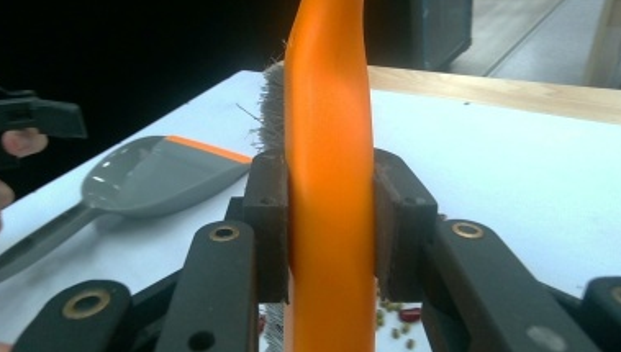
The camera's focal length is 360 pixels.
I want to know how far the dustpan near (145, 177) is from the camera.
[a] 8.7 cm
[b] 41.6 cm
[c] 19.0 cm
b
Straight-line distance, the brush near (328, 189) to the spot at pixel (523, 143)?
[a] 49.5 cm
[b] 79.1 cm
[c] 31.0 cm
c
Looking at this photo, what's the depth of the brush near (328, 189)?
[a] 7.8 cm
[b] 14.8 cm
a
